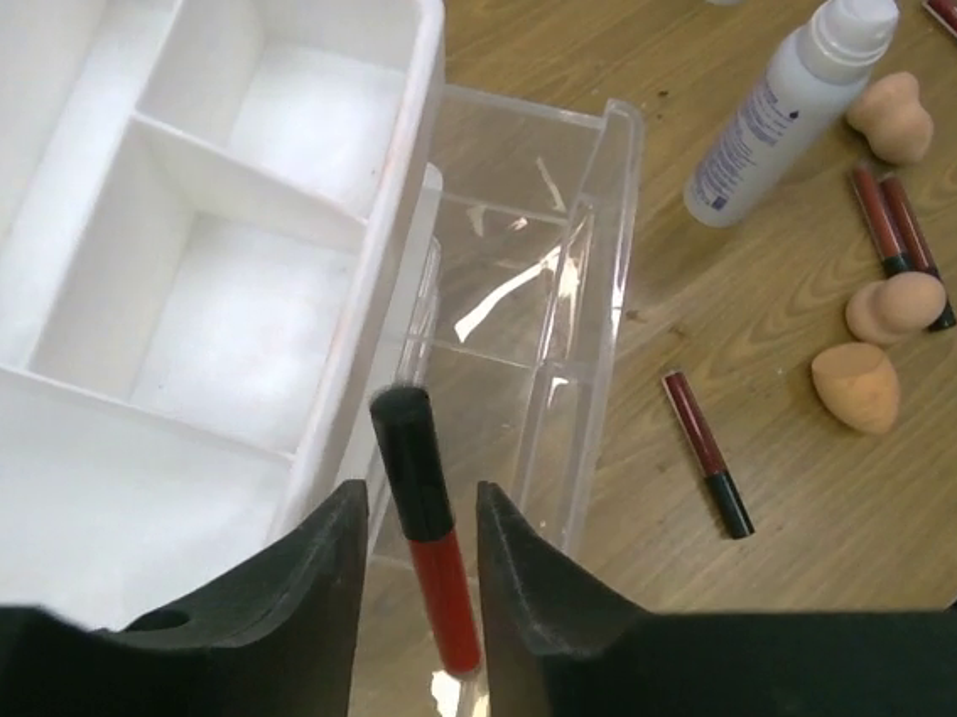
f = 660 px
**For someone facing the lens head-on, which arm, right or left, would have to reach across their body to touch the bottle at [819, 71]?**
right

**For a time-of-flight sensor at the lens, would the bottle at [819, 71] or the black cap at [402, 417] return its echo later? Answer the bottle at [819, 71] or the black cap at [402, 417].**
the bottle

**Which of the bottle at [819, 71] or the black cap at [402, 417] has the larger y coordinate if y increases downward in the image?**
the black cap

**If the two objects were actually the same size, which would look smaller in the image, the black cap at [402, 417] or the bottle at [819, 71]?**
the bottle

**If the black cap at [402, 417] and the bottle at [819, 71] swapped places, which one would move leftward in the picture, the bottle at [819, 71] or the black cap at [402, 417]?**
the bottle

